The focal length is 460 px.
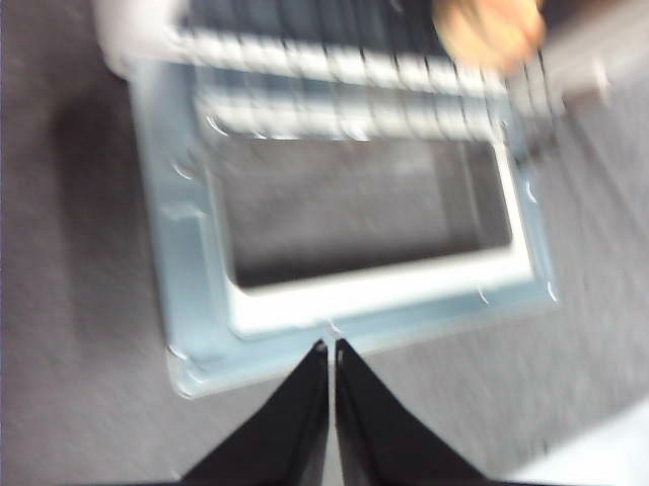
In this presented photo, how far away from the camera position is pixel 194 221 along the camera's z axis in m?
0.24

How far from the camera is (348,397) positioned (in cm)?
8.9

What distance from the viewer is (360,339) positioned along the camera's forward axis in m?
0.27

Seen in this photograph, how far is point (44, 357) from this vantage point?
226 millimetres

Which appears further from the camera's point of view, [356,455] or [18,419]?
[18,419]

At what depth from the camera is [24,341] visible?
0.22 metres

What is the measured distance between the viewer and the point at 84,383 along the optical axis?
0.762 feet

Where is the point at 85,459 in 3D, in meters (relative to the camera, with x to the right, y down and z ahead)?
(-0.121, 0.106, 0.227)

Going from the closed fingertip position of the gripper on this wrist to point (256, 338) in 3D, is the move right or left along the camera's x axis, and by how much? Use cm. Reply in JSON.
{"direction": "left", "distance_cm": 4.0}

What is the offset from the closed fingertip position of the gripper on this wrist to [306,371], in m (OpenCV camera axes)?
(-0.007, -0.002, -0.023)

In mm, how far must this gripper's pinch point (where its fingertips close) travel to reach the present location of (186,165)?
160

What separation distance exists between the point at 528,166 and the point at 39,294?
1.332 ft

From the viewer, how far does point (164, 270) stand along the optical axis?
231 mm

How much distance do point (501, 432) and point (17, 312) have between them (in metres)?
0.34

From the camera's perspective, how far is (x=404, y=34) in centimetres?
30.5

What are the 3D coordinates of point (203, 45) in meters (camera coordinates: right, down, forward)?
(-0.065, -0.100, 0.233)

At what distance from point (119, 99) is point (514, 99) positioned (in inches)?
12.14

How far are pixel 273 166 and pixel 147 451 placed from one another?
18.2 centimetres

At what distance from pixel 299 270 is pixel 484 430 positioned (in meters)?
0.20

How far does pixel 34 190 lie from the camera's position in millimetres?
237

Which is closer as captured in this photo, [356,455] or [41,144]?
[356,455]

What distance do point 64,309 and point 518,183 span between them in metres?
0.38

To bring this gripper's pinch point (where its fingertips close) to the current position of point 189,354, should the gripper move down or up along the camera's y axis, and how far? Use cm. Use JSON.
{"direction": "down", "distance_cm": 2.5}

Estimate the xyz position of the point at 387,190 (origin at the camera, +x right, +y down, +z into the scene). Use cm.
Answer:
(4.2, -4.0, 35.1)

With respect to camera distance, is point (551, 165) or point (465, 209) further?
point (551, 165)

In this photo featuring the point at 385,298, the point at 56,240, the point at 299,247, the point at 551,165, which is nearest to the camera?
the point at 56,240

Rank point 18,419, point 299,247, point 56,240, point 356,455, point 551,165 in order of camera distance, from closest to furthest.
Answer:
point 356,455
point 18,419
point 56,240
point 299,247
point 551,165
